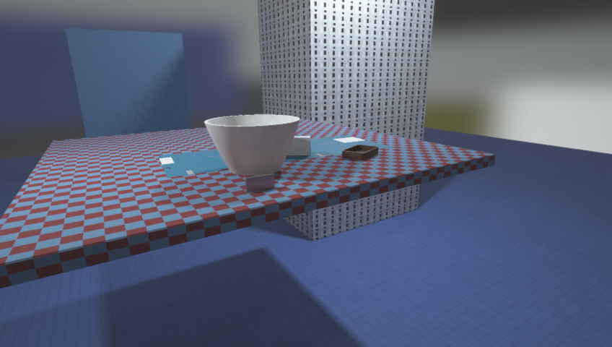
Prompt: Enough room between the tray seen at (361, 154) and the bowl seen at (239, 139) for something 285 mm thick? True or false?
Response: false

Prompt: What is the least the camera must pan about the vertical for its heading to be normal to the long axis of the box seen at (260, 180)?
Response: 29 deg

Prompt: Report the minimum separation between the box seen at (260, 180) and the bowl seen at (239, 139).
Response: 64 mm

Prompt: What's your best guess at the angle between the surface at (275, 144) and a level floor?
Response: 68 deg

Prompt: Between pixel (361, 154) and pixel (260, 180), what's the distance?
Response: 298 mm

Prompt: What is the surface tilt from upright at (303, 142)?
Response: 0 deg

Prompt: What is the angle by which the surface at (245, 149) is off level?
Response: 68 deg

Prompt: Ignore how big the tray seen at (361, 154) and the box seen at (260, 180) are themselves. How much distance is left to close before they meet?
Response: 265 mm

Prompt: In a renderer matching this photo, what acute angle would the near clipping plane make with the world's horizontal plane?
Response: 74 deg

